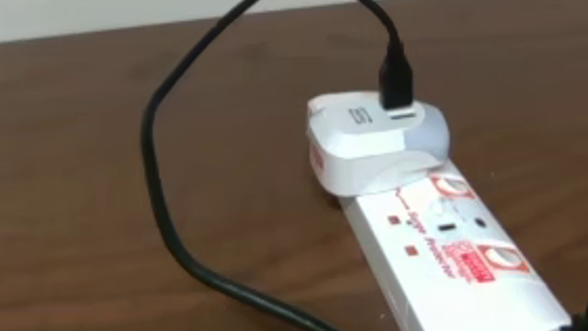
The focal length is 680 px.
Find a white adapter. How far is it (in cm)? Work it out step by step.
Location: (377, 147)
Endpoints: (310, 144), (448, 144)
Size in pixels = 448 - 310 = 138 px
Actual size ≈ 7.0 cm
Distance = focal length × actual size / size in pixels = 680 × 7.0 / 138 = 34.5 cm
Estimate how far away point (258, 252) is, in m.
0.351
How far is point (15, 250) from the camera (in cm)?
36.7
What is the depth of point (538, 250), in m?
0.337
